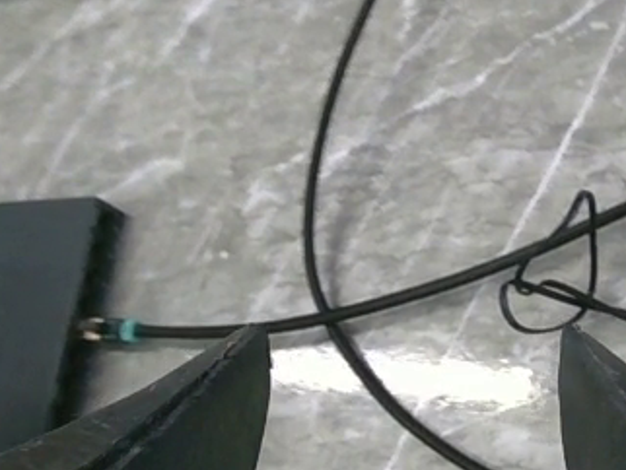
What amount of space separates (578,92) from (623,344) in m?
0.13

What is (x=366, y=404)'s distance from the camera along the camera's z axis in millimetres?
361

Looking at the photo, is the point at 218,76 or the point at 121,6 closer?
the point at 218,76

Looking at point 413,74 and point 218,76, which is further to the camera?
point 218,76

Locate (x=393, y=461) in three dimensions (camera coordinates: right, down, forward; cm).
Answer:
(3.7, 10.3, 34.5)

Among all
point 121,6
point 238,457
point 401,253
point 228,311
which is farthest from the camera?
point 121,6

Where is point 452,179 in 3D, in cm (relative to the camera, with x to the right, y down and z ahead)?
(7.0, -2.8, 38.2)

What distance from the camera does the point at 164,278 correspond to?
43.8 centimetres

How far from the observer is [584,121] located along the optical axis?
0.36 m

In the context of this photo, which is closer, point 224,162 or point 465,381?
point 465,381

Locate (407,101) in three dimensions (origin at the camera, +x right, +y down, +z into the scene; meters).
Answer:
(0.051, -0.071, 0.410)

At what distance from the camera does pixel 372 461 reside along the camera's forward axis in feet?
1.15

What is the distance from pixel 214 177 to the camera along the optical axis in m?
0.45

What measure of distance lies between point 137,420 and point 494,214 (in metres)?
0.29

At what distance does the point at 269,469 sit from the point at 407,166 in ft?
0.54

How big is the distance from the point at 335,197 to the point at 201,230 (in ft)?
0.27

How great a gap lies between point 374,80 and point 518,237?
12.7 cm

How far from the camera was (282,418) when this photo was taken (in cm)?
37.7

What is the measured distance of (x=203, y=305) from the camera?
1.380ft

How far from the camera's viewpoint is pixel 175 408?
0.10m

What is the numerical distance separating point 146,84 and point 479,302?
26.1 centimetres

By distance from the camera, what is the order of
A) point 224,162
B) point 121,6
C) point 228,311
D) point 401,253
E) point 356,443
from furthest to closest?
point 121,6 → point 224,162 → point 228,311 → point 401,253 → point 356,443

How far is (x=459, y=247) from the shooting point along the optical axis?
36.8 cm
